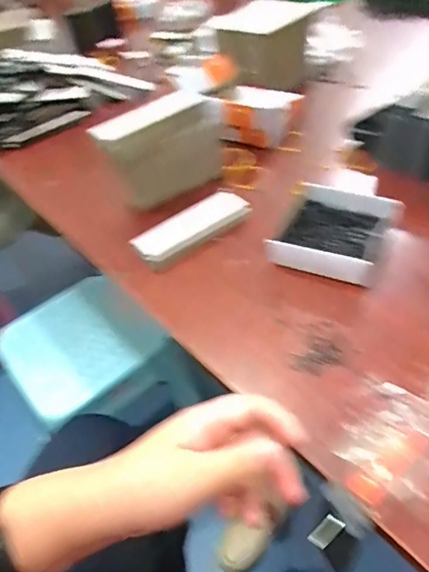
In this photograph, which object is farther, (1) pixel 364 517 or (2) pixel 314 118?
(2) pixel 314 118

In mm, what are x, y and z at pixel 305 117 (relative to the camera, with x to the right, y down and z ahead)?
(132, -244, 669)

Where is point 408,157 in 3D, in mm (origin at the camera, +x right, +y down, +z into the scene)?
(223, -148, 530)

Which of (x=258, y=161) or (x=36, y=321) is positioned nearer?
(x=258, y=161)

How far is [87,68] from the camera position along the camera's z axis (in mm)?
761

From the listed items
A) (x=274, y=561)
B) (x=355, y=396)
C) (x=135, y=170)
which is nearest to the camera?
(x=355, y=396)

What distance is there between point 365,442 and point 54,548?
0.720 ft

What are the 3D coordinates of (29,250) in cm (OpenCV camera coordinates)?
(-60.1, -11.5, 147.7)

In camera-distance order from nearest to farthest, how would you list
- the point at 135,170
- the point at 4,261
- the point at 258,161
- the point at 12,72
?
1. the point at 135,170
2. the point at 258,161
3. the point at 12,72
4. the point at 4,261

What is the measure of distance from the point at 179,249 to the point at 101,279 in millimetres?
443

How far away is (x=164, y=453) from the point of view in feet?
0.88

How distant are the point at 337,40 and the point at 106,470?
0.73m

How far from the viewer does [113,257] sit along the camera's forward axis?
1.664 ft

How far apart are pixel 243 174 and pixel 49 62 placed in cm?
37.3

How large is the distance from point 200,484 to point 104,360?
0.52 meters

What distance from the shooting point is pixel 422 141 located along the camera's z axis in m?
0.52

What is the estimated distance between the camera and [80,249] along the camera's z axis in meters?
0.57

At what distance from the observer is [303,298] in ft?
1.43

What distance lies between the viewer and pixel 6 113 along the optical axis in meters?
0.72

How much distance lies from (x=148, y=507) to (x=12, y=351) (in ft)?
2.38

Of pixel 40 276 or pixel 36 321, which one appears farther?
pixel 40 276

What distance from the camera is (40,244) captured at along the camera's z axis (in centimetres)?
145.9

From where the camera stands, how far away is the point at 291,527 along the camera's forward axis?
930mm
